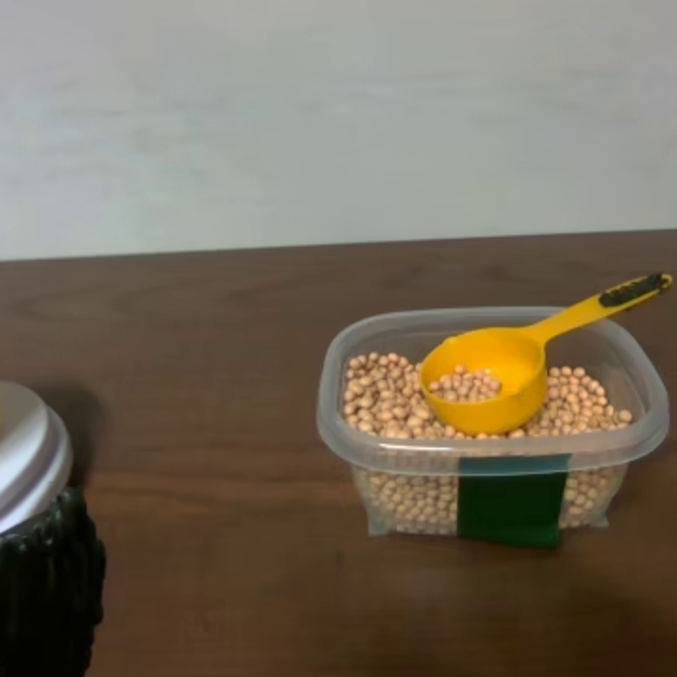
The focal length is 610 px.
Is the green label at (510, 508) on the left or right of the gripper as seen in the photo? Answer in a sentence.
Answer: To reach the green label at (510, 508), the hand has to go right.
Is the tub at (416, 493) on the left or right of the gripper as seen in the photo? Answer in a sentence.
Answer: To reach the tub at (416, 493), the hand has to go right.
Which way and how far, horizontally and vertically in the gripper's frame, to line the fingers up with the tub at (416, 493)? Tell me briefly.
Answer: Shift 1.0 cm right and 10.9 cm down.
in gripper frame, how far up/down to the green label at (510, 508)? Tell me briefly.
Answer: Shift 11.6 cm down.
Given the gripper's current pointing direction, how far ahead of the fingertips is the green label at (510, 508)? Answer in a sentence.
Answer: Counting only the direction the gripper points, the green label at (510, 508) is ahead of the jaw tips by 14.8 cm.
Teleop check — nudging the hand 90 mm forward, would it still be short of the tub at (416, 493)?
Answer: yes
